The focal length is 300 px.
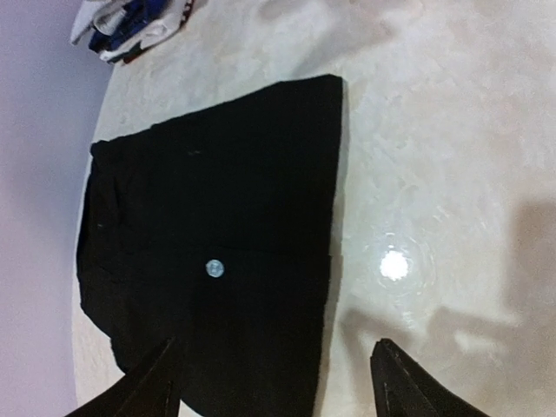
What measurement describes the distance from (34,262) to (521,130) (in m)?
0.654

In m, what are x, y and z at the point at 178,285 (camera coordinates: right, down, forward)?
(-0.069, 0.058, 0.197)

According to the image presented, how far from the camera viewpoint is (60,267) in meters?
0.445

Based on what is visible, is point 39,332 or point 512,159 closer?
point 512,159

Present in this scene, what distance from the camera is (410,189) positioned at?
155 millimetres

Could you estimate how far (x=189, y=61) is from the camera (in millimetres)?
318

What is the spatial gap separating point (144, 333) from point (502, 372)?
9.97 inches

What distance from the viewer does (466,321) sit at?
0.124 meters

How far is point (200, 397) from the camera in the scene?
0.182 meters

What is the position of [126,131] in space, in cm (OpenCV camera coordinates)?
(-21.8, -10.5, 38.5)

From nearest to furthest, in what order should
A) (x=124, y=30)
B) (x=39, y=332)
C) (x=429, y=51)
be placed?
(x=429, y=51) → (x=124, y=30) → (x=39, y=332)

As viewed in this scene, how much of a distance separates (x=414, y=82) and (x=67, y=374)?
71.3cm

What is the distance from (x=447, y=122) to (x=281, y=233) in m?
0.118

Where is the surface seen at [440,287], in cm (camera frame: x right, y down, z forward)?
(8.7, 4.5, 13.6)

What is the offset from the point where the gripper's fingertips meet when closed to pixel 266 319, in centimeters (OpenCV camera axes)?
(-0.6, 1.4, 7.0)

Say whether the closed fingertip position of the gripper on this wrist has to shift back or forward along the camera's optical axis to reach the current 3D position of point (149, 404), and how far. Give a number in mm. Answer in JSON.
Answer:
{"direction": "back", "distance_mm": 28}

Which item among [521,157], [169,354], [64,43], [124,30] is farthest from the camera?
[64,43]

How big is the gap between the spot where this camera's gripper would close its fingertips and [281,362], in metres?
0.074

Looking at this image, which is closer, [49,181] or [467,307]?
[467,307]

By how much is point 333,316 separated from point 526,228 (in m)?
0.121

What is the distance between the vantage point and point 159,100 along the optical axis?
0.342 meters

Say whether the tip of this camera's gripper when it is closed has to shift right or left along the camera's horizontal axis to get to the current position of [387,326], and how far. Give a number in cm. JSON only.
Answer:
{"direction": "right", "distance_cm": 6.2}

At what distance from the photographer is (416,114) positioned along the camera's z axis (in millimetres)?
159

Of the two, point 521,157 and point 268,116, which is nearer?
point 521,157

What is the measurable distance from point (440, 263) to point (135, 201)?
249 mm

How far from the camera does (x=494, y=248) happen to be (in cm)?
12.3

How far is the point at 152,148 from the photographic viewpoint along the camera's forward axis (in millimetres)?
273
